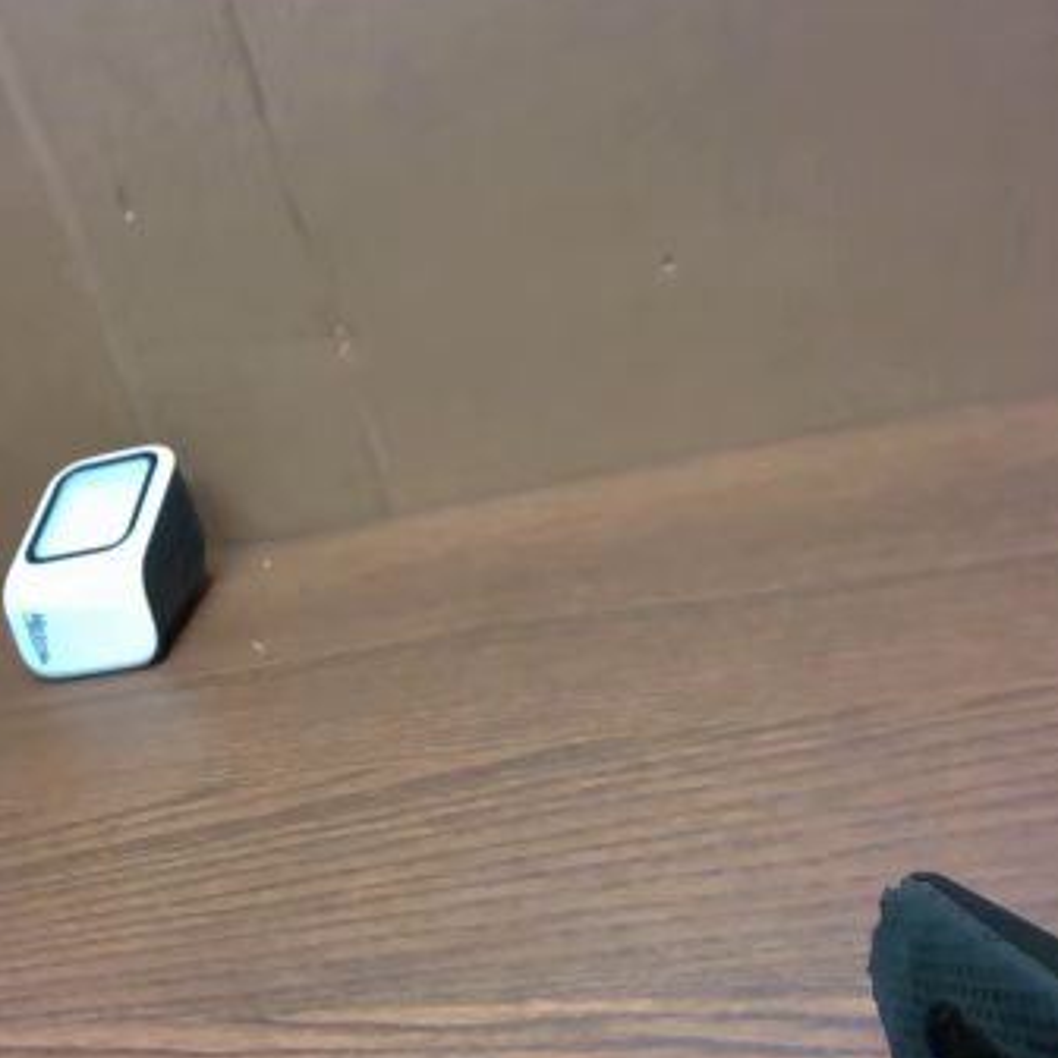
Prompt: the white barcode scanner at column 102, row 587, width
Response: Best guess: 0.117 metres.

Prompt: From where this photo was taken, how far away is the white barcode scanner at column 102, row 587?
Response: Maybe 0.555 metres.

